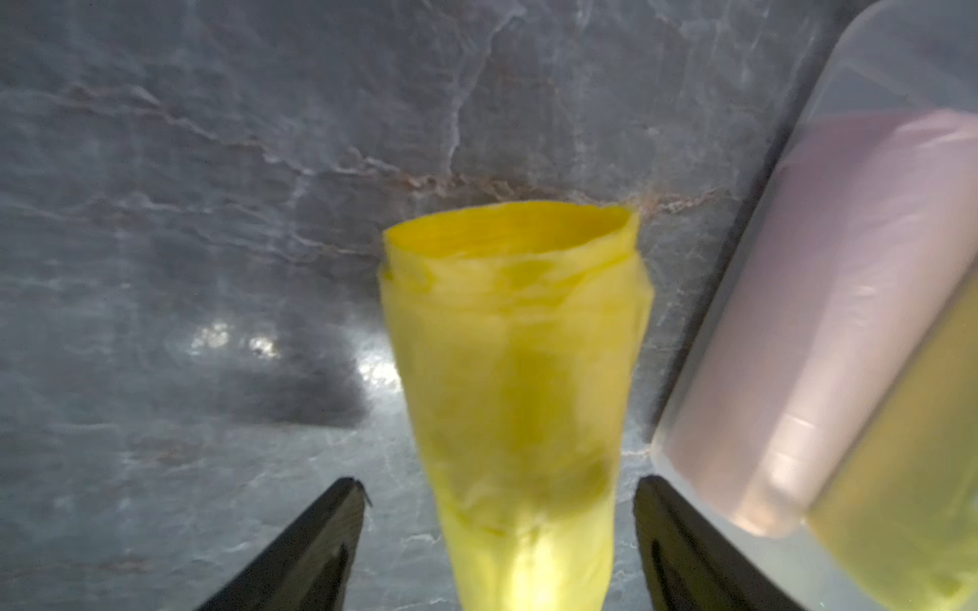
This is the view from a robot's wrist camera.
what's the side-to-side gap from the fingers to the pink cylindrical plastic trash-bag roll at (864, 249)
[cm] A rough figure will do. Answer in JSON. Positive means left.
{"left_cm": -10}
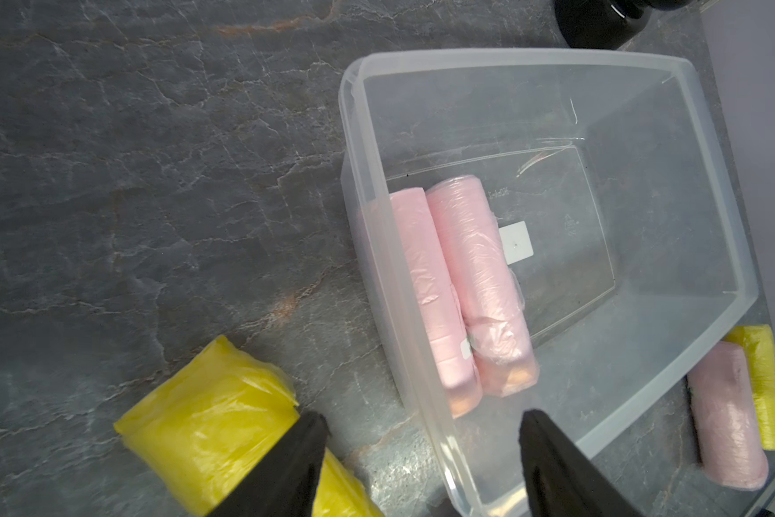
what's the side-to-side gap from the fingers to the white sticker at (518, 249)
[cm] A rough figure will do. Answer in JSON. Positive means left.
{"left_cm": -9}
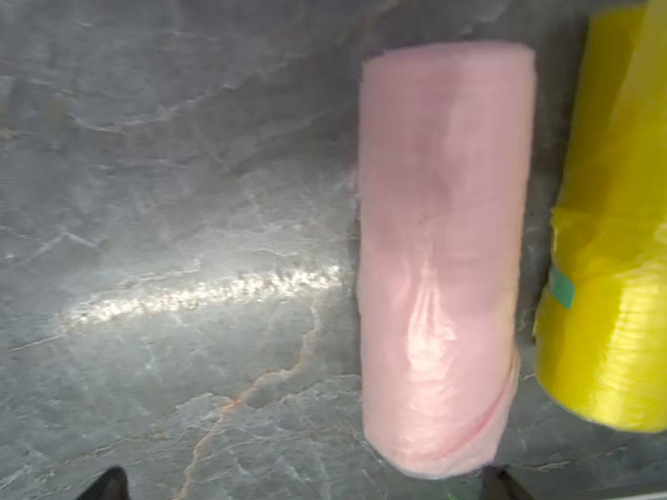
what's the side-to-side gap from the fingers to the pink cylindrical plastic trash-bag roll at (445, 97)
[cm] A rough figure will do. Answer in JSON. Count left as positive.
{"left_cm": -4}
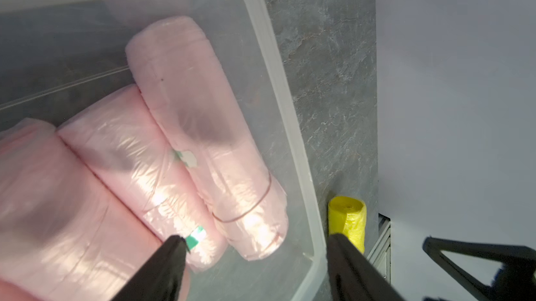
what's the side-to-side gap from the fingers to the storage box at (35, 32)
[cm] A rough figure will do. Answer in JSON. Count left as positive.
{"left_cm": 12}
